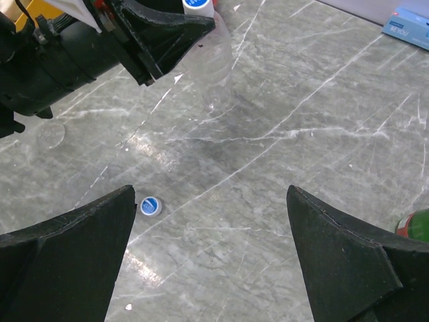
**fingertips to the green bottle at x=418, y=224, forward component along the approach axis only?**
6.3 cm

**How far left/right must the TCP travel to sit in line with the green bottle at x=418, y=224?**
Right: 24.9 cm

